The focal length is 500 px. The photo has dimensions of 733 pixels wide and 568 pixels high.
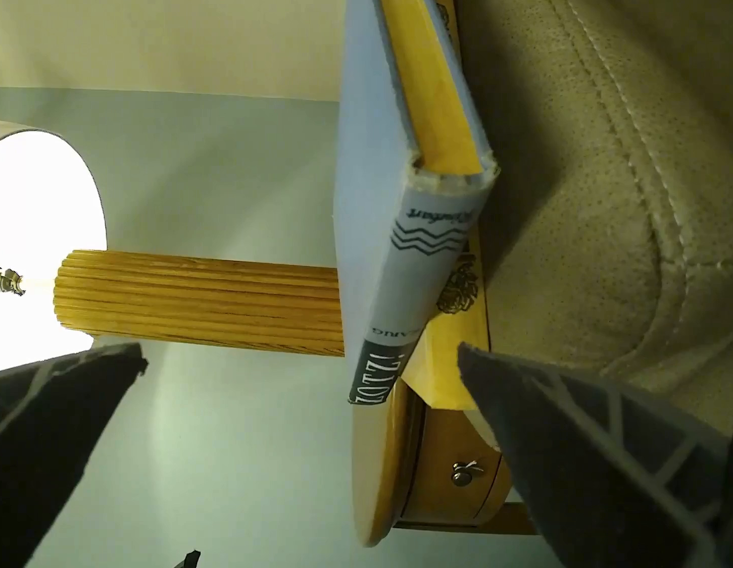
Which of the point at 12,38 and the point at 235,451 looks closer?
the point at 235,451

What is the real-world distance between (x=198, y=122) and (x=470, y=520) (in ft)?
3.93

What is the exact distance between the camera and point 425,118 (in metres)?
0.13

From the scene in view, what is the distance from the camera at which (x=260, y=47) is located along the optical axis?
121.5 centimetres

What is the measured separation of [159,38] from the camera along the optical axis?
1.18m

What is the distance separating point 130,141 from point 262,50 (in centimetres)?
45.1

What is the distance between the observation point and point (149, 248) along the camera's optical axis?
1105mm

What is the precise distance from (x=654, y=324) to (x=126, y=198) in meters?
1.26

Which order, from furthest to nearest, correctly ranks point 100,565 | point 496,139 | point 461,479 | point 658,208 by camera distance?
point 100,565, point 461,479, point 496,139, point 658,208

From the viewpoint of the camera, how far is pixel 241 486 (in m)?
0.89

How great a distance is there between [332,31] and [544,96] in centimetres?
117.9

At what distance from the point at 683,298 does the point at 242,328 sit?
0.56m

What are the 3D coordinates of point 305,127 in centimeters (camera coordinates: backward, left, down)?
(-133.4, 16.1, -43.6)

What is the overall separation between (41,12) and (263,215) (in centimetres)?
83.7

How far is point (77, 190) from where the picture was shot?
2.539 ft

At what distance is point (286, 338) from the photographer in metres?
0.64

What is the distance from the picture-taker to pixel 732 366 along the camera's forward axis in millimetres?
149

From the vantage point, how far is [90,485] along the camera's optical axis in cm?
84.7

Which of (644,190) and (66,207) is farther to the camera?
(66,207)

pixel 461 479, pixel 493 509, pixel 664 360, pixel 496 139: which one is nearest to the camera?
pixel 664 360

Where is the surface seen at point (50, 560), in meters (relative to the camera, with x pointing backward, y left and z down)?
(-0.777, 0.544, 0.508)

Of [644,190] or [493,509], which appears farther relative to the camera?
[493,509]

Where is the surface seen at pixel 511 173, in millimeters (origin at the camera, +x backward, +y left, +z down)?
(-172, -51, -38)
